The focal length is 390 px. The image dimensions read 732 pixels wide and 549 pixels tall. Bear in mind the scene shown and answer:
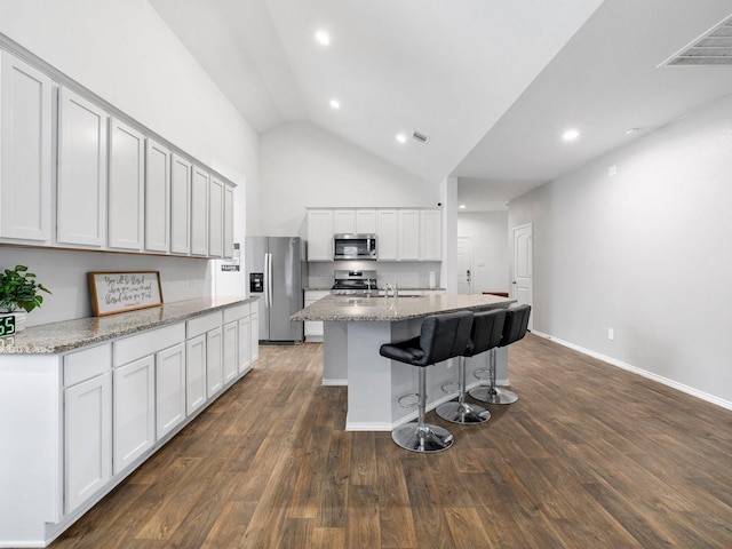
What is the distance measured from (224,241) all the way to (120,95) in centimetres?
172

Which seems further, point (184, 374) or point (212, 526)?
point (184, 374)

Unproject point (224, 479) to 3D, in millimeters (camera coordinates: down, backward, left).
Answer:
(1181, -2232, 812)

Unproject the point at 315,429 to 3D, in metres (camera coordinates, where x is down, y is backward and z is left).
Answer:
(1.17, -2.92, 0.38)

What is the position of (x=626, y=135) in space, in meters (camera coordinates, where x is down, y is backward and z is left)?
(-1.49, -4.17, -2.80)

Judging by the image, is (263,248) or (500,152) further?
(263,248)

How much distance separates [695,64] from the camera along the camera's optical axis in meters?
2.75

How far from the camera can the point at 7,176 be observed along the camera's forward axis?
5.79ft

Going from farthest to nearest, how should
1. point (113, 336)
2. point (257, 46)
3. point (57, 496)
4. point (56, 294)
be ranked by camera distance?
point (257, 46), point (56, 294), point (113, 336), point (57, 496)

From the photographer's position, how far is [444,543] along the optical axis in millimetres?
1699

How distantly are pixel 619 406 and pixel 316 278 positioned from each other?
4806 mm

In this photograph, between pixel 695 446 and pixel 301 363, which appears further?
pixel 301 363

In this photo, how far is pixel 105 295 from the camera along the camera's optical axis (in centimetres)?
281

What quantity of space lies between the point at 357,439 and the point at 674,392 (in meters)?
3.17

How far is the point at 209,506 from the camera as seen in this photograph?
1978 mm

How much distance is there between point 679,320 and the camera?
381cm

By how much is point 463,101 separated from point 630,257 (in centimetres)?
268

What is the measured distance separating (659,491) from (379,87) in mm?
4340

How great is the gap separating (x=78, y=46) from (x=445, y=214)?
4778mm

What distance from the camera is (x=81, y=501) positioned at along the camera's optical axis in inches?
71.6

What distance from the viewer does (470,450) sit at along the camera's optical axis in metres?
2.58

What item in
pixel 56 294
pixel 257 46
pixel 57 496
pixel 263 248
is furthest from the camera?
pixel 263 248

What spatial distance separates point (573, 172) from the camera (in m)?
5.60
